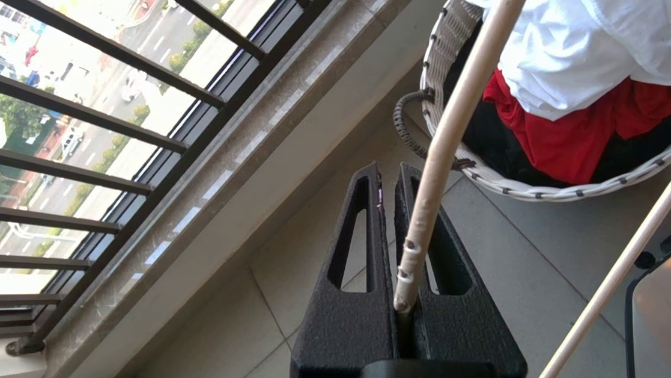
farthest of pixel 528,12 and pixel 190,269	pixel 190,269
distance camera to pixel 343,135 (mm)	933
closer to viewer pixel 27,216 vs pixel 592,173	pixel 592,173
